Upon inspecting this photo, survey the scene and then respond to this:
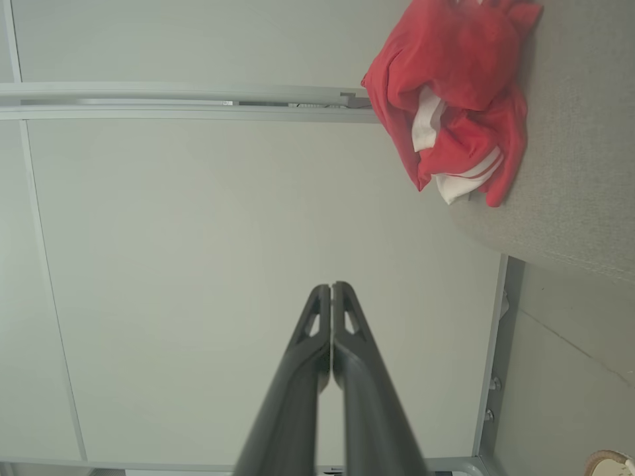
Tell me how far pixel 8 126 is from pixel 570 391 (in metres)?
1.43

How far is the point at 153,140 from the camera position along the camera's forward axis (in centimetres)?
81.7

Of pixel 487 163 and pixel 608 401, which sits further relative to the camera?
pixel 608 401

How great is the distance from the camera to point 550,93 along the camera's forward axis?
0.850 ft

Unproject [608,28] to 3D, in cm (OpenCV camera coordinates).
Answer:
(18.6, -13.5, 20.2)

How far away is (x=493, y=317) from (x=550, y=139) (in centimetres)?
69.4

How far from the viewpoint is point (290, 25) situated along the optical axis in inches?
31.52

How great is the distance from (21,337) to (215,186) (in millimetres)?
649

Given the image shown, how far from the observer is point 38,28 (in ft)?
2.58

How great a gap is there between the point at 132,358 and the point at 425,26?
95.1 centimetres

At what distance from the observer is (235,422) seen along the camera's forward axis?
0.86 meters

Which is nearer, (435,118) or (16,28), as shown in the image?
(435,118)

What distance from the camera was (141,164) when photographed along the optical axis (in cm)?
82.3

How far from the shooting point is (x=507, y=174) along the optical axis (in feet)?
1.01

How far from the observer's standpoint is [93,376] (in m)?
0.85

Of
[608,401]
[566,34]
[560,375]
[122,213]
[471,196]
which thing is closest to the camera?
[566,34]

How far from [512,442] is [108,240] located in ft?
3.96

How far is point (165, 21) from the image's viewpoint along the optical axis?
794 mm

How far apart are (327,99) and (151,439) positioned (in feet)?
3.33

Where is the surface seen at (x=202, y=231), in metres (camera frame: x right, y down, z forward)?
(-0.289, -0.016, 0.833)

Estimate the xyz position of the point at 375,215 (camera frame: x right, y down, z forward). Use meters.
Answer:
(0.146, -0.056, 0.825)

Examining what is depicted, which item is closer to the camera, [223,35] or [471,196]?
[471,196]

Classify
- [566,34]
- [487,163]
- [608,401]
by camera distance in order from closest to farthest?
[566,34], [487,163], [608,401]
